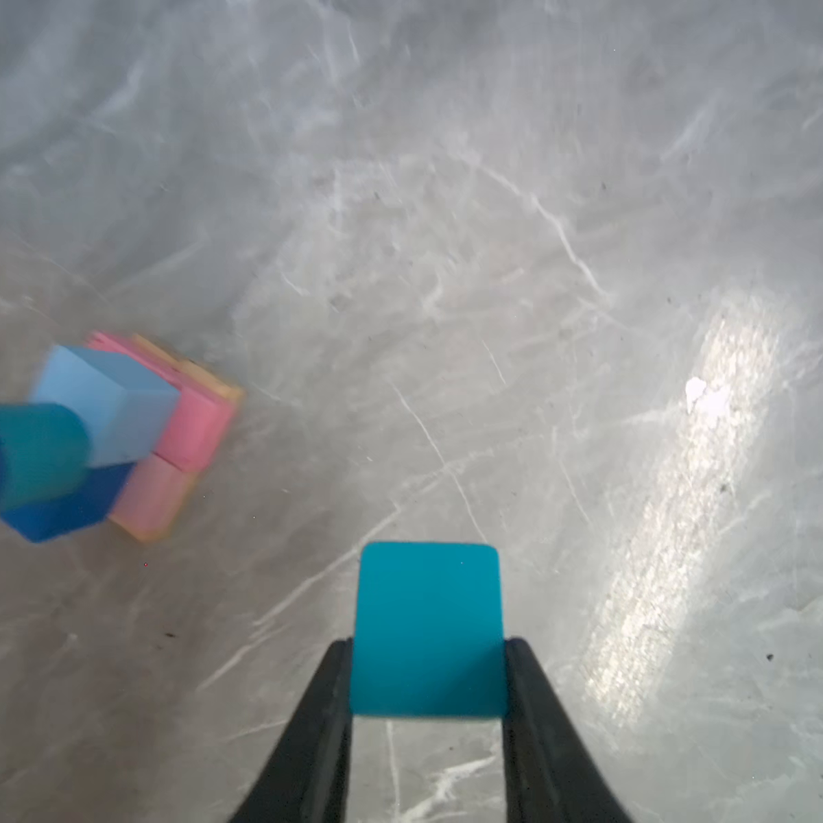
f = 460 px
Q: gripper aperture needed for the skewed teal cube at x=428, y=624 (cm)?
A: Close to 3 centimetres.
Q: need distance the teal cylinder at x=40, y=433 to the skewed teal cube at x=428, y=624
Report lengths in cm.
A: That's roughly 13 centimetres.
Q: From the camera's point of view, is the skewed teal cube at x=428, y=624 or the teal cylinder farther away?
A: Farther: the teal cylinder
